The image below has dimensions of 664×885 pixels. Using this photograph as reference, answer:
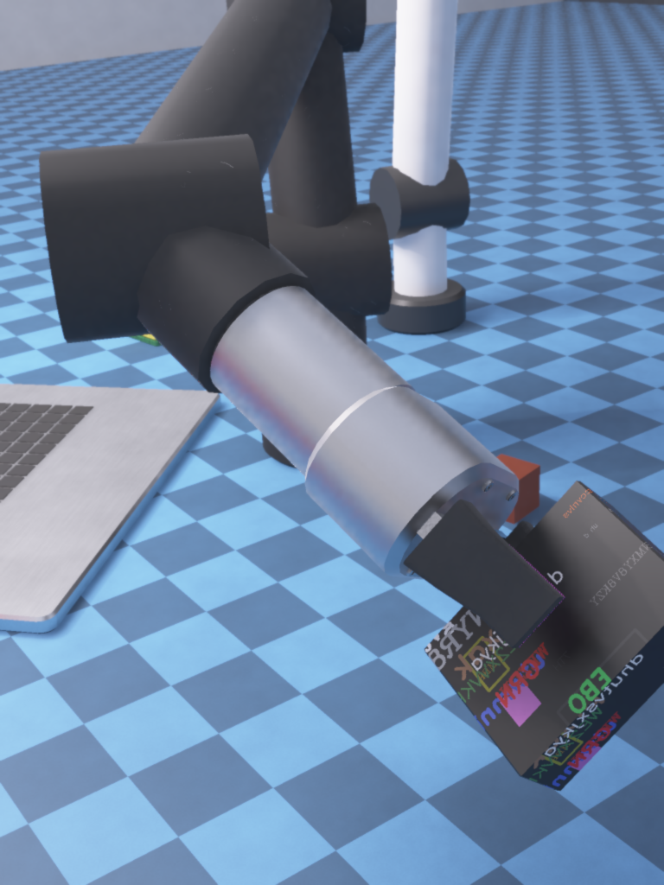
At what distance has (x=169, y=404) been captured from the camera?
981mm

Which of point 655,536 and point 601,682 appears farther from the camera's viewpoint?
point 655,536

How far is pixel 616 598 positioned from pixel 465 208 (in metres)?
0.767

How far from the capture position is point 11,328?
1220 millimetres

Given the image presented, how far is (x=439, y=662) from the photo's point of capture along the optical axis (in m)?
0.432

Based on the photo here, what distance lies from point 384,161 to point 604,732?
1.601 m

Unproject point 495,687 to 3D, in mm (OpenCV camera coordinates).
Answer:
(58, 87, 412)

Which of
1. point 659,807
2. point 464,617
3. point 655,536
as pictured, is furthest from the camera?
point 655,536

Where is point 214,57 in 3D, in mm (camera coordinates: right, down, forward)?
(-63, -206, 621)

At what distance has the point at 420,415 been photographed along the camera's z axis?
1.375ft

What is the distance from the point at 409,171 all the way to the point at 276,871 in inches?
28.63

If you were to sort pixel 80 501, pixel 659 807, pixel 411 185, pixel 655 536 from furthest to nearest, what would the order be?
pixel 411 185 > pixel 80 501 > pixel 655 536 > pixel 659 807

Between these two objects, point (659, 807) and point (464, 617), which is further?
point (659, 807)

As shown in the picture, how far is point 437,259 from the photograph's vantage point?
44.34 inches

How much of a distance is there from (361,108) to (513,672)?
2.127m

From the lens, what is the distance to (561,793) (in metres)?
0.552

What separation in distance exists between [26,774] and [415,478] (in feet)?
0.986

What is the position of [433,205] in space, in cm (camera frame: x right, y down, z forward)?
(9.6, -22.3, 109.2)

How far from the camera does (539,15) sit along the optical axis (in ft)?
12.979

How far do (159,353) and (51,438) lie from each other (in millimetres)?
226

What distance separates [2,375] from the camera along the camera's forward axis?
1.096 meters

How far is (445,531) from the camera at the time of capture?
0.388 meters
